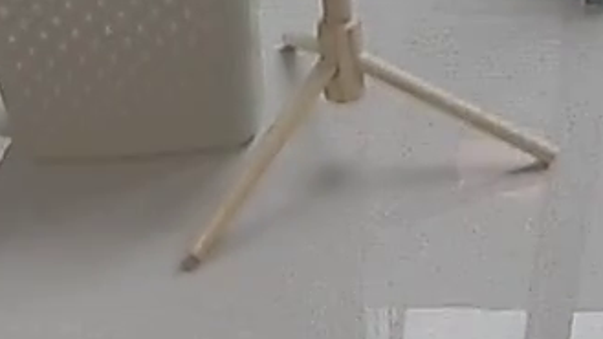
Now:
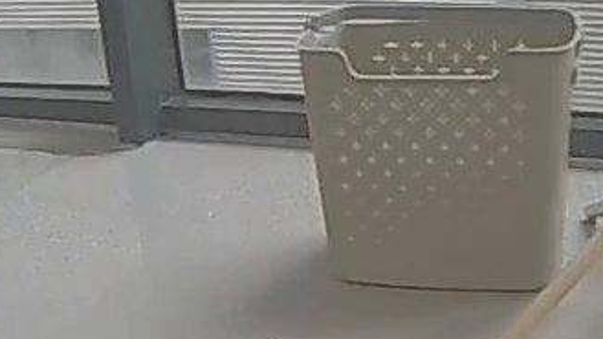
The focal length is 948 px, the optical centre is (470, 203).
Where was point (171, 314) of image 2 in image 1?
out of view
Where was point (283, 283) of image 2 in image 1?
out of view
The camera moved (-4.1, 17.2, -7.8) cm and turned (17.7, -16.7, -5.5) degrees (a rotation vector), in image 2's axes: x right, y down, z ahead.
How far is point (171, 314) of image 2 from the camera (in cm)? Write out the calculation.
In image 1: out of view, so can't triangulate
Depth ≈ 128.7 cm
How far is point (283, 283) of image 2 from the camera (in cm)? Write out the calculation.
In image 1: out of view, so can't triangulate
Depth ≈ 136.7 cm
